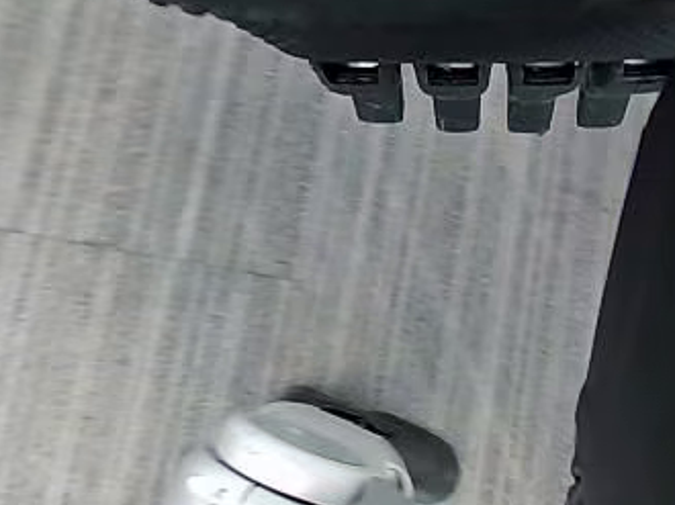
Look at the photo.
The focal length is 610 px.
Operator: Depth of point [641, 319] from the viewer?
A: 9.6 cm
B: 5.6 cm
C: 3.2 cm
Robot: B: 5.6 cm
Operator: Could you tell me how far apart point [641, 319] and point [444, 244] really are?
A: 34.4 cm
B: 103.5 cm
C: 59.7 cm
D: 179.5 cm
Robot: C: 59.7 cm
Operator: At what distance from the camera does point [444, 244] appear?
A: 40.9 cm
B: 64.6 cm
Robot: B: 64.6 cm
